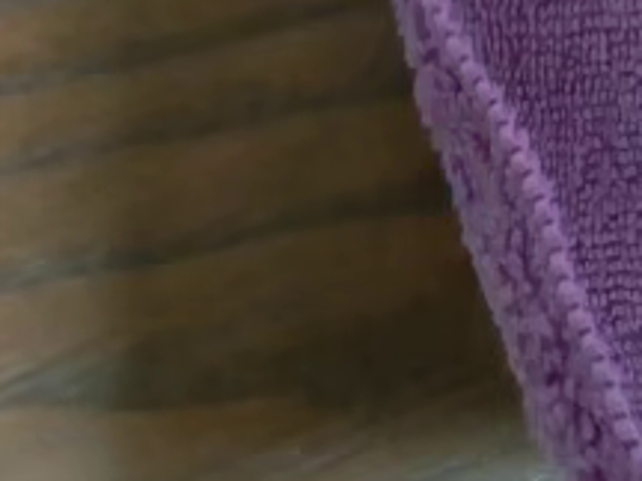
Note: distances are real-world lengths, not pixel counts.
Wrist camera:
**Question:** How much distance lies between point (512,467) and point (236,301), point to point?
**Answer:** 4.1 centimetres

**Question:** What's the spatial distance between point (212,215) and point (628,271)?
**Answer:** 5.2 centimetres

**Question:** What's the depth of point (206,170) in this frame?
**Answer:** 12.4 centimetres

